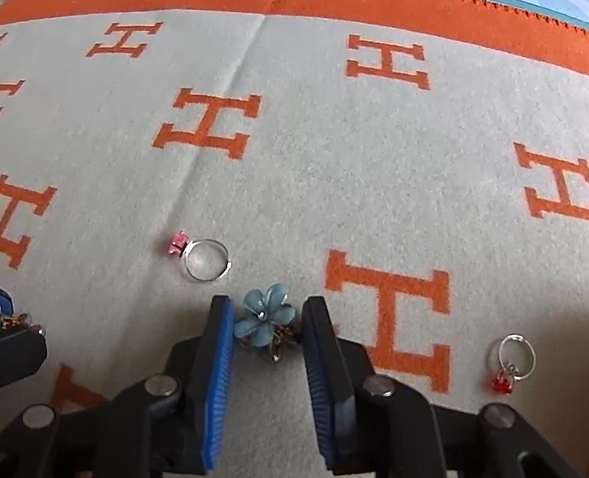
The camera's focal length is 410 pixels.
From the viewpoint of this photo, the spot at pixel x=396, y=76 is 0.201m away.
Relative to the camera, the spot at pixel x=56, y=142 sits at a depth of 0.183m.
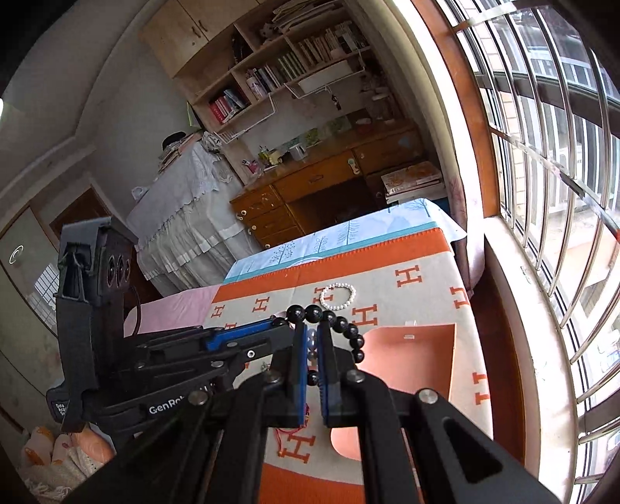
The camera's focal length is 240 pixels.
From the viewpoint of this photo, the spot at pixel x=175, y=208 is 1.588m away.
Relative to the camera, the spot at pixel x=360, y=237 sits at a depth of 0.564m.
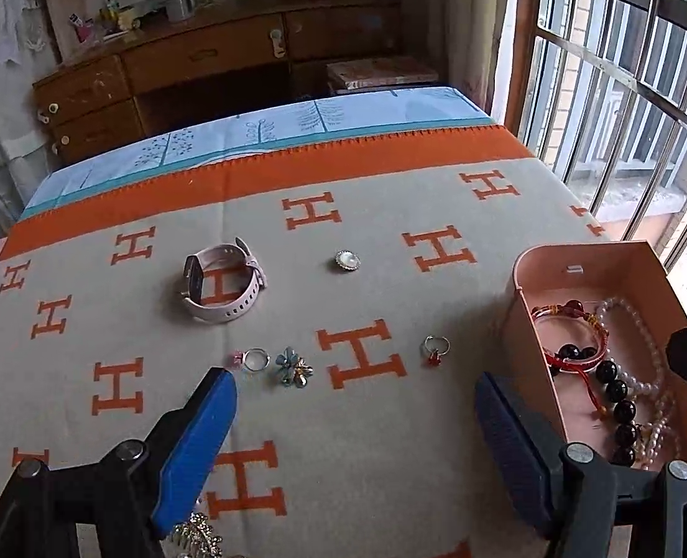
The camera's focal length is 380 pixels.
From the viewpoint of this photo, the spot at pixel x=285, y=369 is 0.224m away.
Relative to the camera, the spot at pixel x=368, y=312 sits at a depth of 0.261m.
